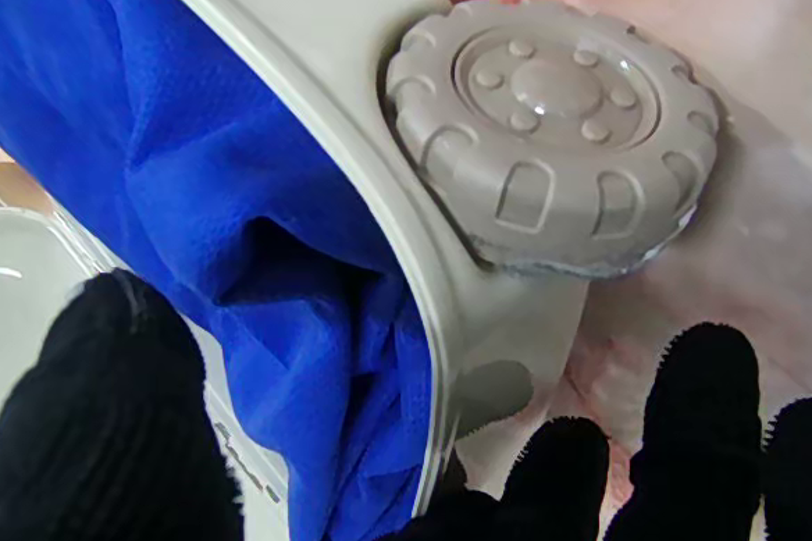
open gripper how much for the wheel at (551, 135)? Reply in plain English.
A grasp on the wheel at (551, 135) requires a jaw opening of about 0.052 m.
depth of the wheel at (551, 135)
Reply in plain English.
The camera sees the wheel at (551, 135) at a depth of 0.118 m.
